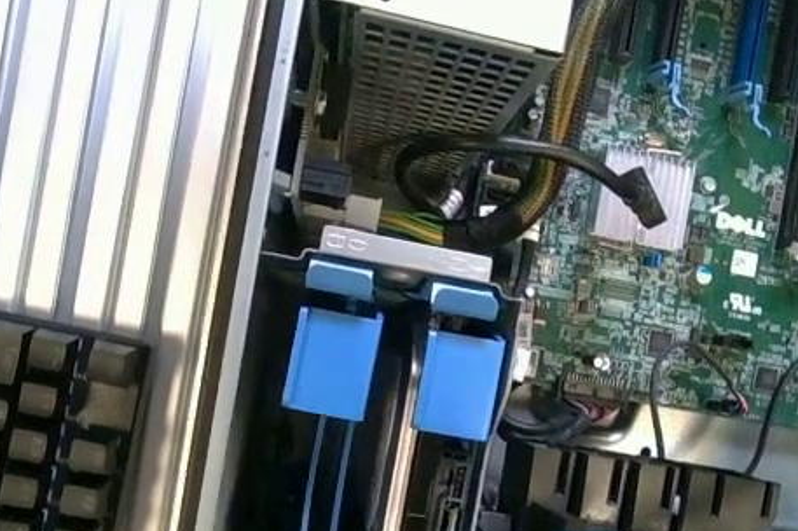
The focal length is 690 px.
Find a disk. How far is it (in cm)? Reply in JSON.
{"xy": [458, 385], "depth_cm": 17.5}
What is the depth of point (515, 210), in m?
0.24
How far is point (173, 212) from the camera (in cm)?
31.6
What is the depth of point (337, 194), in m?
0.18
